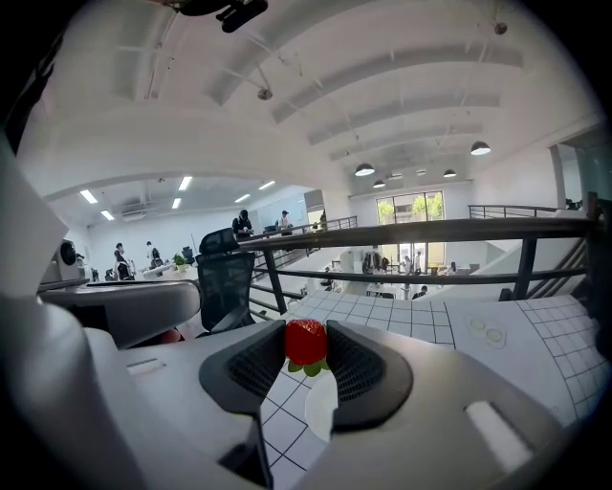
Prompt: How far would I have to move to get from the strawberry near (307, 342) to the spot at pixel (399, 170) in a straight line in m?
Response: 6.73

Prompt: Would the spot at pixel (391, 160) be more than 3.4 m from the camera in this shot? Answer yes or no.
Response: Yes.

Prompt: depth of the strawberry near (307, 342)
(Unit: m)
Response: 0.09

Prompt: How far does the spot at pixel (240, 247) sit from the spot at pixel (245, 262) in m?
Response: 0.14

Prompt: Is the spot at pixel (399, 170) located more distant from the camera compared to the spot at pixel (246, 144)? Answer yes or no.
Response: Yes.

